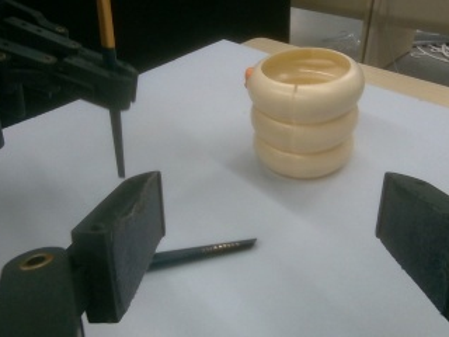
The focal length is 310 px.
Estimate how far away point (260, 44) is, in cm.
64.7
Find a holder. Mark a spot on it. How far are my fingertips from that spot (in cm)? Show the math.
Where the fingertips would meet: at (266, 186), depth ≈ 11.2 cm
Holder: at (305, 111), depth ≈ 24.5 cm
Forward = object depth − fingertip depth = 24.5 − 11.2 = 13.3 cm
Right of the fingertips ≈ 4.2 cm
Down from the fingertips ≈ -5.2 cm
Distance = √(forward² + right² + down²) = √(13.3² + 4.2² + (-5.2)²) = 14.9 cm
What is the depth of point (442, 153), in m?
0.312
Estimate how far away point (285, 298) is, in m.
0.217
